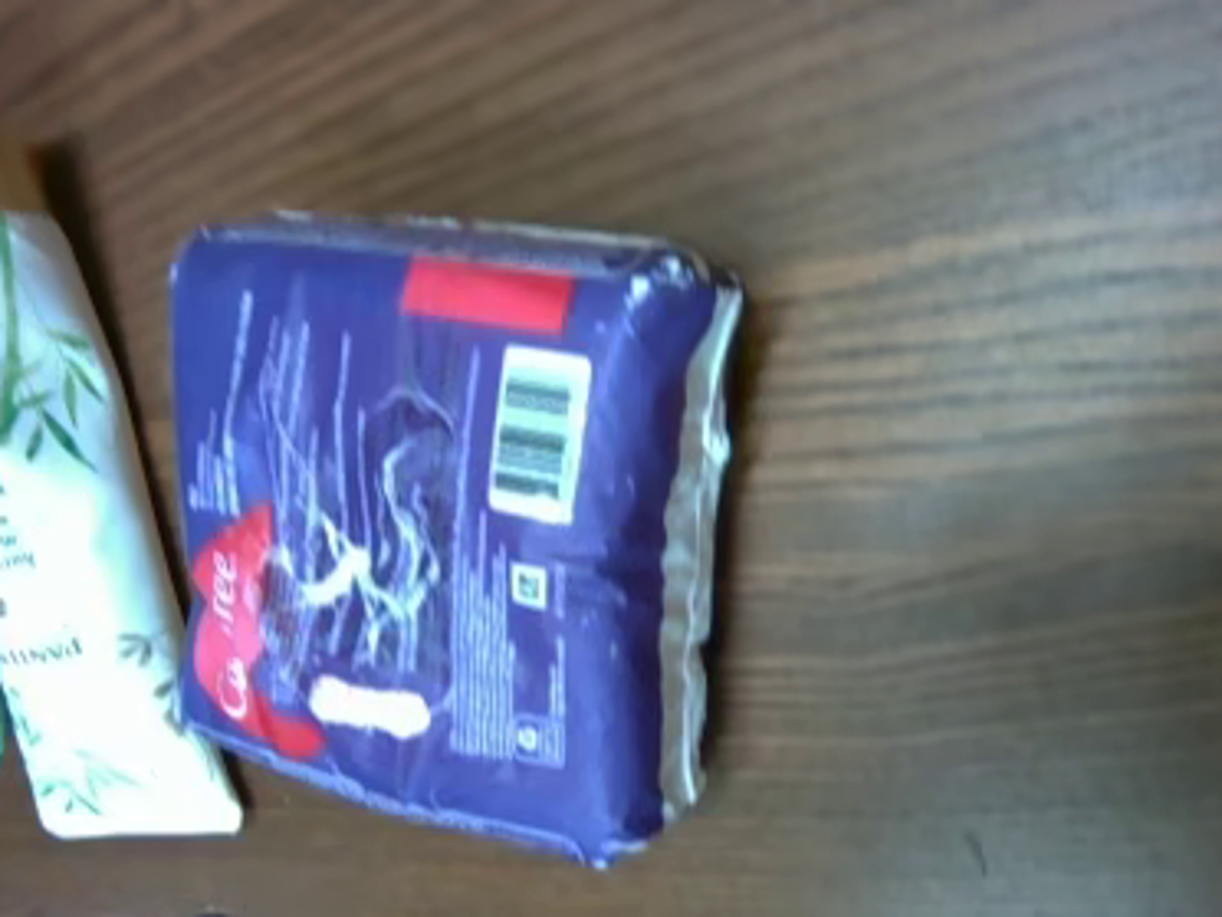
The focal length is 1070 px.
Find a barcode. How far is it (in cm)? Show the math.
Pixel: (543, 409)
Endpoints: (525, 516), (549, 353)
Apparent size = √((549 − 525)² + (516 − 353)²) = 165 px
Physical size ≈ 3.3 cm
Distance = focal length × physical size ÷ apparent size = 1070 × 3.3 ÷ 165 = 21.4 cm
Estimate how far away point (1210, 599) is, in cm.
23.0
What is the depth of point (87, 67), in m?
0.307
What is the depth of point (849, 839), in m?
0.268
